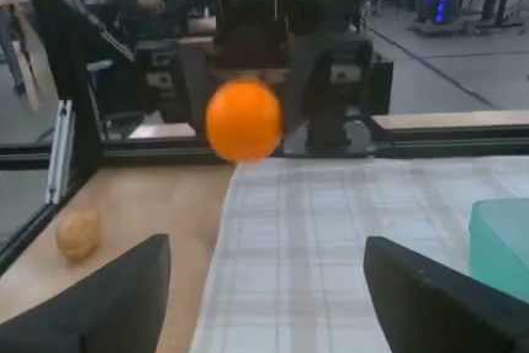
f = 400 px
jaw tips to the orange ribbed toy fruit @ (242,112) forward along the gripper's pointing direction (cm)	16
